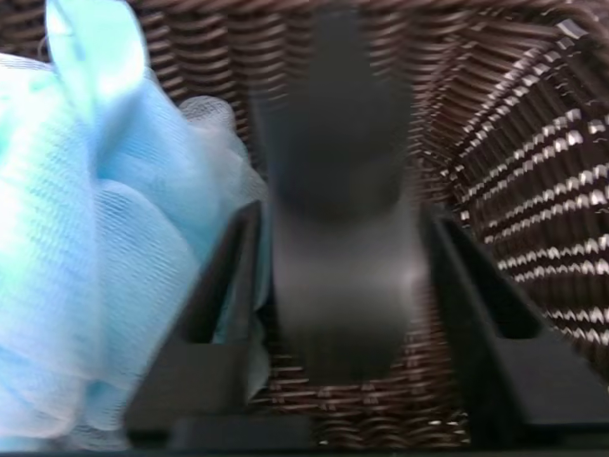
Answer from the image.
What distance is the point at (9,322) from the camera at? approximately 0.087 metres
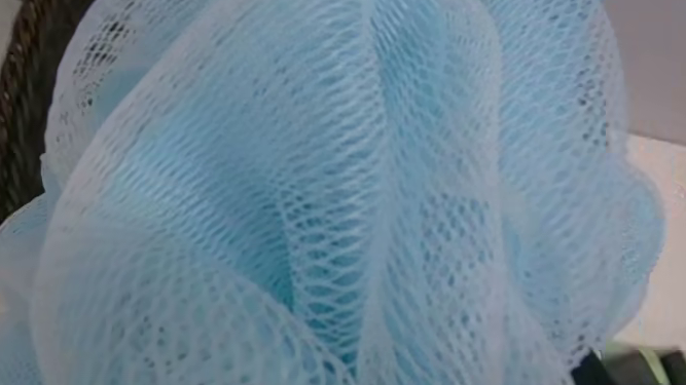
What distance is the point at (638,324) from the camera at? approximately 0.460 metres
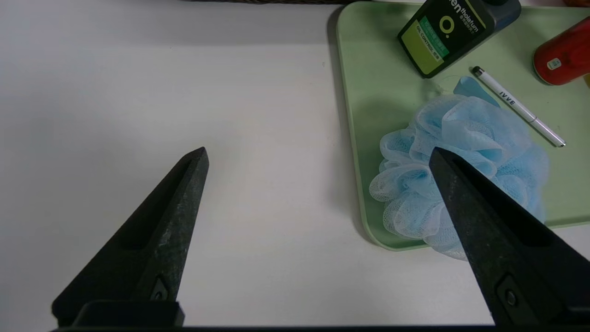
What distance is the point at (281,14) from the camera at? approximately 0.323 metres
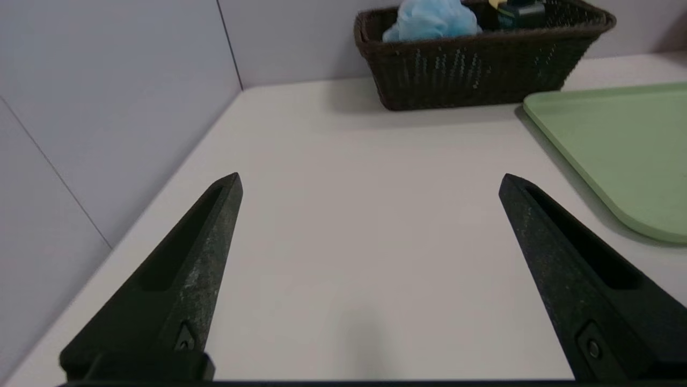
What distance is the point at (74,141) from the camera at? approximately 0.290 metres
